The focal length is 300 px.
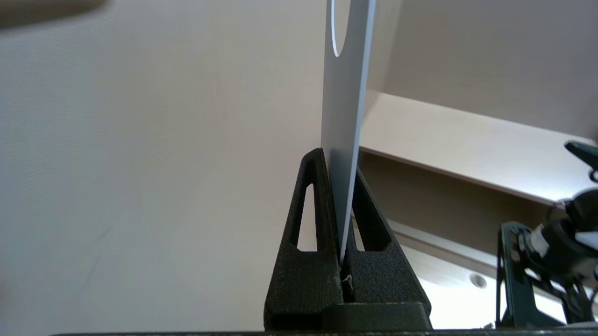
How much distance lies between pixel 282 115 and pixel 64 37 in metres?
0.358

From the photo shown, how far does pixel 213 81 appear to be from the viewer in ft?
1.082

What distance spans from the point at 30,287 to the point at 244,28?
0.313 metres

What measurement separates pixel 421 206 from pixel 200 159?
998 mm

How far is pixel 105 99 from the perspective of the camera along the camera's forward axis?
222 mm

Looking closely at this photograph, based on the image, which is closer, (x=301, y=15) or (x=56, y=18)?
(x=56, y=18)

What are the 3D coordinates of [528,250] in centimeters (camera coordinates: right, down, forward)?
(39.9, 13.9, 52.6)

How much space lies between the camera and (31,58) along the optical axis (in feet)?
0.571

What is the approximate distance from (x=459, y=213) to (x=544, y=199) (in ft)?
1.030

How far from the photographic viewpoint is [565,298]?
501 millimetres

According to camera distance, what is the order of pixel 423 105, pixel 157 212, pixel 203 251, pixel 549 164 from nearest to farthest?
1. pixel 157 212
2. pixel 203 251
3. pixel 549 164
4. pixel 423 105

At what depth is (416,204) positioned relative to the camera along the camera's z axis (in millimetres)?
1156

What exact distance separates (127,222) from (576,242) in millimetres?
625

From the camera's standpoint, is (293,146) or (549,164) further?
(549,164)

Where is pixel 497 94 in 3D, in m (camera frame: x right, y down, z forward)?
(0.678, -0.263, 1.035)

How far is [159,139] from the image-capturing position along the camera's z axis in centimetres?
28.2

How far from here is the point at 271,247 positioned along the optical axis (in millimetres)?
671

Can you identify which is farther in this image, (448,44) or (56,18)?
(448,44)

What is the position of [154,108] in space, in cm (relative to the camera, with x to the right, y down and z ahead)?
(-12.8, -5.6, 26.5)

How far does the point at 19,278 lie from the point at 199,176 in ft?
0.591

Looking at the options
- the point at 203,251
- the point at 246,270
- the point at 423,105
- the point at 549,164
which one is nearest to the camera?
the point at 203,251

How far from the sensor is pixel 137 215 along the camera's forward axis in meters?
0.282

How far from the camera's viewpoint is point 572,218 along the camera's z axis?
1.575 feet
